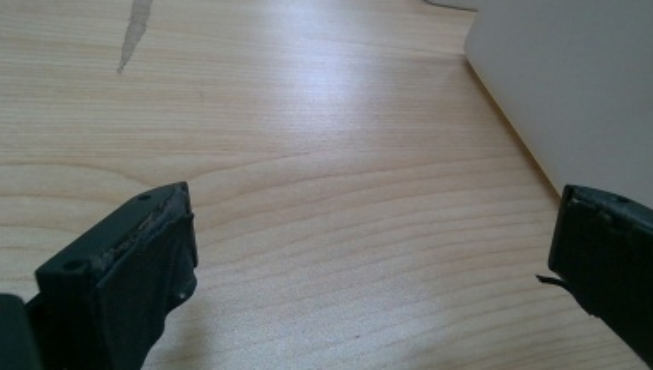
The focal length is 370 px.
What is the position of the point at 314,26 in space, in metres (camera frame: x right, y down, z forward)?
(-0.008, -0.102, 0.240)

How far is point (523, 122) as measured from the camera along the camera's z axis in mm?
184

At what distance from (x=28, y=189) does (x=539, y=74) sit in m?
0.213

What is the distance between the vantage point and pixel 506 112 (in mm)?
197

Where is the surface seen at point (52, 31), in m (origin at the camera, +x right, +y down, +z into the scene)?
(-0.138, -0.077, 0.188)

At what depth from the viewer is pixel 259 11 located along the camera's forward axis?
0.789ft

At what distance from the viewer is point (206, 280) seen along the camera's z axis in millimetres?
117

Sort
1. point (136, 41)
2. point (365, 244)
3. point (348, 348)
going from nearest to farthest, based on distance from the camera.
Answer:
point (348, 348) → point (365, 244) → point (136, 41)

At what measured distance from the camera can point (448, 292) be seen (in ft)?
0.416

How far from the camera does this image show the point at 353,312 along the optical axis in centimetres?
11.7

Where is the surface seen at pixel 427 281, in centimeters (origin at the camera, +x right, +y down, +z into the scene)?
(3.5, 3.4, 12.8)

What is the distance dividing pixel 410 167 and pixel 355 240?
0.051 metres

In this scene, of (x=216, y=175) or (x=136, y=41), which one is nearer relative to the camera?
(x=216, y=175)

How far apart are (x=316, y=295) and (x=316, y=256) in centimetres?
1.5

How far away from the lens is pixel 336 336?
0.111 m

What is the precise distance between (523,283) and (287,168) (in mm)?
101

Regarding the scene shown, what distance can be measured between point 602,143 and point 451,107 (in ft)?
0.262

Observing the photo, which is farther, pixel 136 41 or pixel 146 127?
pixel 136 41

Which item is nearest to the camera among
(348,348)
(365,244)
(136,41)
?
(348,348)

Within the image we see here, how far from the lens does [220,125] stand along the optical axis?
0.165 meters

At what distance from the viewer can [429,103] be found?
204 millimetres

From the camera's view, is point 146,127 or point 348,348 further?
point 146,127
